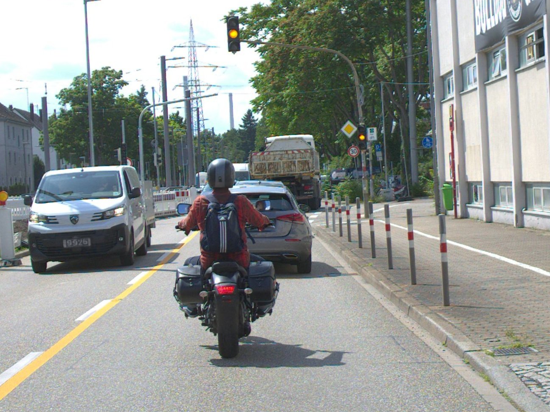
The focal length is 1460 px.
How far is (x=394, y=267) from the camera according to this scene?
73.1ft

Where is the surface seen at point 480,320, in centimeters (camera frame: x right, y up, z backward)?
(198, -110, -1409)

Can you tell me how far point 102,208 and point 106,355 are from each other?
1443 centimetres

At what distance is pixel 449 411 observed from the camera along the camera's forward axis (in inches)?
365

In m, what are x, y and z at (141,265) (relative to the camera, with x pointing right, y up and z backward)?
(-2.48, -1.10, -27.00)

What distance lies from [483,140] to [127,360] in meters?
28.1

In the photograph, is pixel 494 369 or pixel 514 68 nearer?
pixel 494 369

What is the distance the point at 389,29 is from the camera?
75505mm

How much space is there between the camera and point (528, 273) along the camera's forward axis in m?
19.5

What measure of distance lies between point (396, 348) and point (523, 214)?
2152 centimetres

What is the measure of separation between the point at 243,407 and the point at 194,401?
1.43ft

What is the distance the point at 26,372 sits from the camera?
11.4m

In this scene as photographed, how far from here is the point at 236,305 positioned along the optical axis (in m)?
11.2

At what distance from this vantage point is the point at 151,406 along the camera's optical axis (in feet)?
31.5

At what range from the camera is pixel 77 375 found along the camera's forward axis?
1140cm

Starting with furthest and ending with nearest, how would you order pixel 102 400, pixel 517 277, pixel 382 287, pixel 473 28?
pixel 473 28 → pixel 382 287 → pixel 517 277 → pixel 102 400

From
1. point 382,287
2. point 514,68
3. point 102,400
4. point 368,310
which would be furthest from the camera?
point 514,68

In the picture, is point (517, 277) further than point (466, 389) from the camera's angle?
Yes

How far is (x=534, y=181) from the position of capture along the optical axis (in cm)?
3200

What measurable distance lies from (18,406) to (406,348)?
4.11 m

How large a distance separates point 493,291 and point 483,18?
2195cm

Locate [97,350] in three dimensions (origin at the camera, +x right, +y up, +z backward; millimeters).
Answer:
(-1571, -1270, -12878)

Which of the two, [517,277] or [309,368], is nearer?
[309,368]
